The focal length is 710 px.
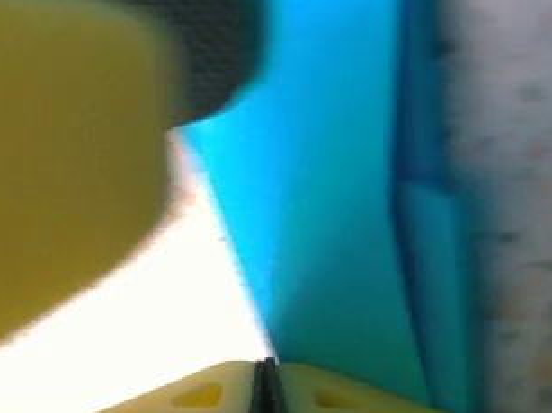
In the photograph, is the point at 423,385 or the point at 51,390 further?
the point at 51,390

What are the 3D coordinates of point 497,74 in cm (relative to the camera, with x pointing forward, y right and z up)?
(6.4, 2.0, 1.2)

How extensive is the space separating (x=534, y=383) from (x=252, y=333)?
4.2 cm

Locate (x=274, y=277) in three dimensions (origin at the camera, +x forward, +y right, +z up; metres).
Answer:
(0.091, 0.000, -0.009)

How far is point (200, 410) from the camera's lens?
0.077 m

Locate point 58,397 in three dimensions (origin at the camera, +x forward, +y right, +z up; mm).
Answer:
(164, -50, -43)

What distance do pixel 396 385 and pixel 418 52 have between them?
0.127 ft

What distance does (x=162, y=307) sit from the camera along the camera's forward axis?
118 millimetres

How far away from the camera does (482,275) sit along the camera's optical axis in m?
0.073

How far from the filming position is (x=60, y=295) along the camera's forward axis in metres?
0.043

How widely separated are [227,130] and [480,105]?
0.110 ft

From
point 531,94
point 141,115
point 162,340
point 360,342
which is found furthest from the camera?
point 162,340

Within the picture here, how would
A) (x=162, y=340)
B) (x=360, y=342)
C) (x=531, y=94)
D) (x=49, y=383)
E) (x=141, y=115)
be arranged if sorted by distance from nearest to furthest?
(x=141, y=115), (x=531, y=94), (x=360, y=342), (x=162, y=340), (x=49, y=383)

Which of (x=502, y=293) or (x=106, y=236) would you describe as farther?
(x=502, y=293)

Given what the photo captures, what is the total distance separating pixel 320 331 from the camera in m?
0.089

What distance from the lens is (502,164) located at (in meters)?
0.067

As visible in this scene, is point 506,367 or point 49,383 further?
point 49,383

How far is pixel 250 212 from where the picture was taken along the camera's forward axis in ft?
0.296

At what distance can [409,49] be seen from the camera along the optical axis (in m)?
0.068

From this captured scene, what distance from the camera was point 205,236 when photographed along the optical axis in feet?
0.339

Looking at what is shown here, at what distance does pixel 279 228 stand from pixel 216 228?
0.016m
